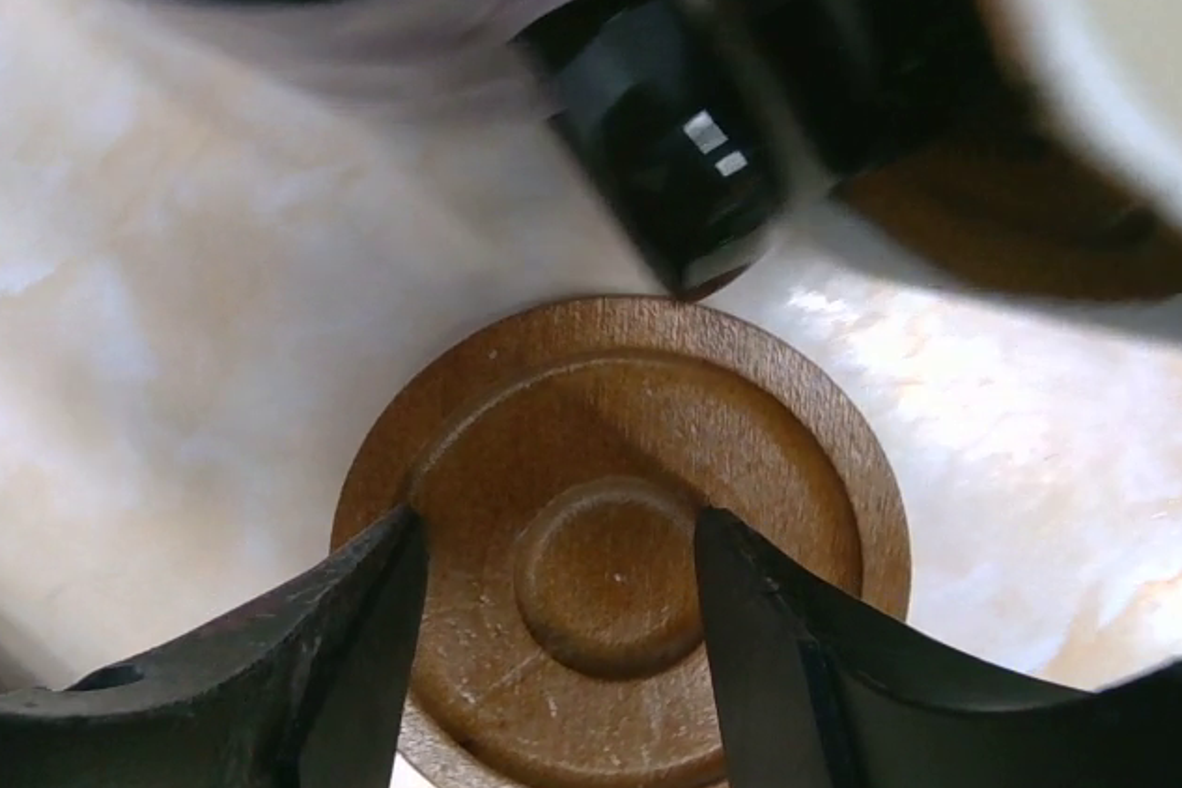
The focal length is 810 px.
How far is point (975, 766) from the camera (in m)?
0.05
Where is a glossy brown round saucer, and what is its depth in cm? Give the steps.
Position in the image: (626, 409)
Edges: (425, 773), (783, 345)
Size in the image = √((783 − 425)² + (773 − 345)²) = 558 px
Real size ≈ 11.1 cm
Distance = focal length × real size / size in the image = 810 × 11.1 / 558 = 16.1 cm
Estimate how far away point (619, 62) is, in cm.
7.3
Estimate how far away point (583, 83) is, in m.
0.07
